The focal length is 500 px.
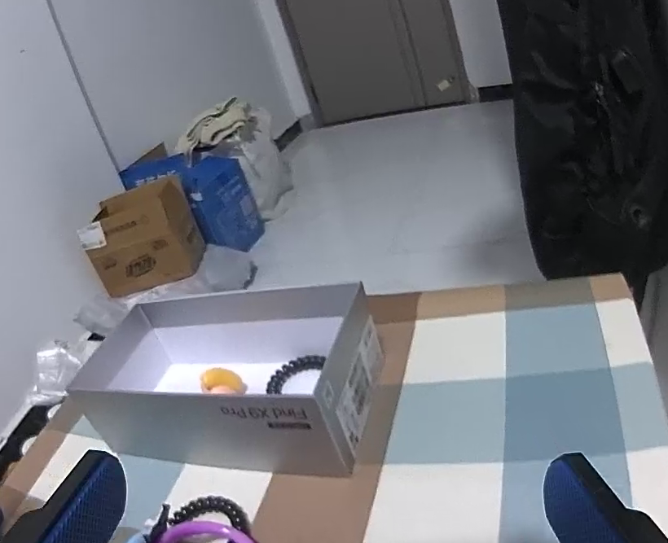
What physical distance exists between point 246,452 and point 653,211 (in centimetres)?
40.5

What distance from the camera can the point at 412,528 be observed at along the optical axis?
0.212 metres

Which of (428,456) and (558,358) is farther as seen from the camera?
(558,358)

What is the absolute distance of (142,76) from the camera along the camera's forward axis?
151.9 centimetres

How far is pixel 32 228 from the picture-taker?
3.596ft

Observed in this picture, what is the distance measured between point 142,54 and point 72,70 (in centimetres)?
34.1

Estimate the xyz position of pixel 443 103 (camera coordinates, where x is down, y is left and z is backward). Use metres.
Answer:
(-0.864, -0.555, -2.434)

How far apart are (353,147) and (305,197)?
0.492 metres

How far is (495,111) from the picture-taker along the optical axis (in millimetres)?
2180

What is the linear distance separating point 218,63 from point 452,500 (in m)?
2.085

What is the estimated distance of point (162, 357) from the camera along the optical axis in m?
0.378

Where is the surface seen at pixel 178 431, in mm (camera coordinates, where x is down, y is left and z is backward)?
(91, 90, -269)

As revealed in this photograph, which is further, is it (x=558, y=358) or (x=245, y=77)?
(x=245, y=77)

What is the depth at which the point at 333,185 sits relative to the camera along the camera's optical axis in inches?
73.07

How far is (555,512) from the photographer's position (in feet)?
0.307

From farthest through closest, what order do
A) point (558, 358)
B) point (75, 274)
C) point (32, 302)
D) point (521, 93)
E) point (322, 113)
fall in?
point (322, 113)
point (75, 274)
point (32, 302)
point (521, 93)
point (558, 358)

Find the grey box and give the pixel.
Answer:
[235, 389]

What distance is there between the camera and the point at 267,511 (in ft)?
0.801
